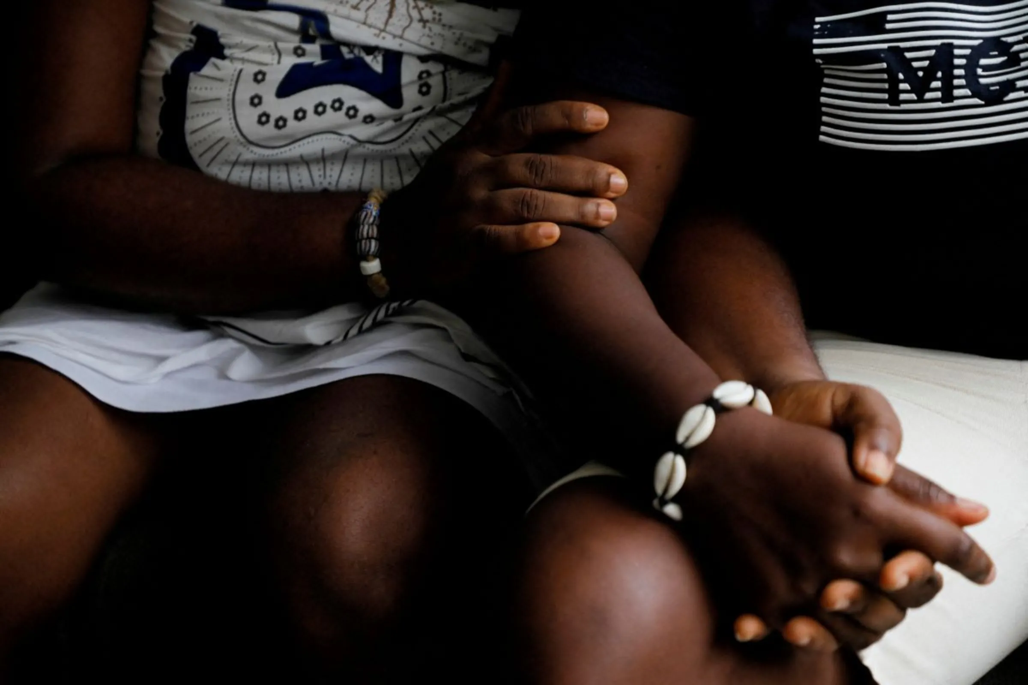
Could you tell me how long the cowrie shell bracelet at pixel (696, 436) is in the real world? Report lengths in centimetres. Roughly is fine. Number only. 7
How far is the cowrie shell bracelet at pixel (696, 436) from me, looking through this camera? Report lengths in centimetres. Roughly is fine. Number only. 63
